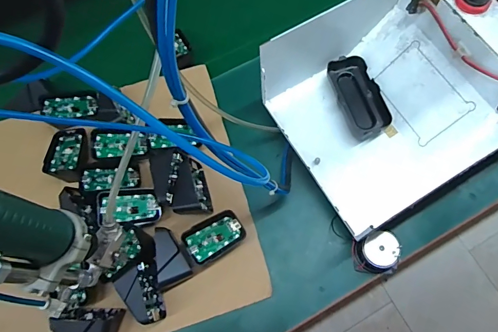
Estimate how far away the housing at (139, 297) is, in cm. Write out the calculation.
Edge pixels: (140, 262), (154, 322)
Physical span ≈ 7.0 cm
Span in pixels = √((154 − 140)² + (322 − 262)²) = 62 px
Focal length ≈ 370 px
Depth = focal length × physical span / span in pixels = 370 × 7.0 / 62 = 41.8 cm
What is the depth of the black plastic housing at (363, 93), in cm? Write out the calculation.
Edge pixels: (343, 56), (376, 135)
Physical span ≈ 11.3 cm
Span in pixels = √((376 − 343)² + (135 − 56)²) = 86 px
Depth = focal length × physical span / span in pixels = 370 × 11.3 / 86 = 48.6 cm
